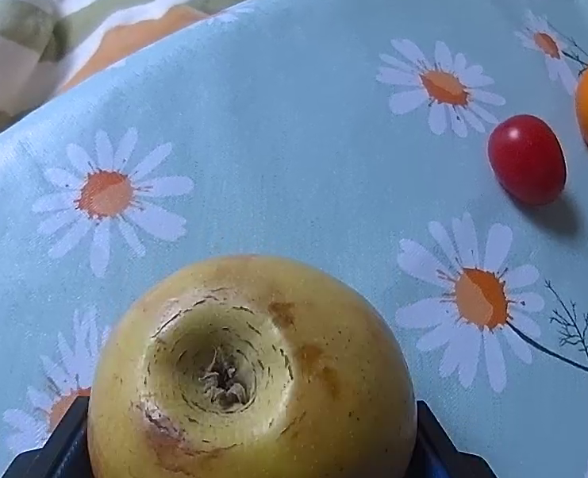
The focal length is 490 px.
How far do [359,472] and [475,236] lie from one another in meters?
0.115

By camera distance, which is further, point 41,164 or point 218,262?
point 41,164

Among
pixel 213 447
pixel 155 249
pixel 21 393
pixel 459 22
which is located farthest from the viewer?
pixel 459 22

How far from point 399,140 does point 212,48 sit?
8.6 centimetres

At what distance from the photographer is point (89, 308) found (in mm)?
136

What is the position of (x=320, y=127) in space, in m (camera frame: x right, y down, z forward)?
(0.010, -0.042, 0.180)

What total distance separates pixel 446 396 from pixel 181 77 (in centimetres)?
15.0

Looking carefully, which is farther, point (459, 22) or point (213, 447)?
point (459, 22)

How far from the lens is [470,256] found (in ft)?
0.538

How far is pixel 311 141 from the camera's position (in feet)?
0.578

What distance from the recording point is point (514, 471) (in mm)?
131

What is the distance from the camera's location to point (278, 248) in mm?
154

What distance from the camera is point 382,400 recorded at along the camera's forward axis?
3.22 inches

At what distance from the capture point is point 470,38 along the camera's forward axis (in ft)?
0.738

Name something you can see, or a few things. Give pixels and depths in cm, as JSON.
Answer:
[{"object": "daisy-print cloth", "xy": [255, 150], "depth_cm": 17.1}, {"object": "big yellow apple", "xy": [251, 416], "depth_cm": 7.3}]

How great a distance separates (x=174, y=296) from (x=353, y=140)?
0.372 ft

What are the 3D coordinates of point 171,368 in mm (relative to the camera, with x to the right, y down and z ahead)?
(-20, 21, 78)

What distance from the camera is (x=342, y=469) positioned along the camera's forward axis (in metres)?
0.073
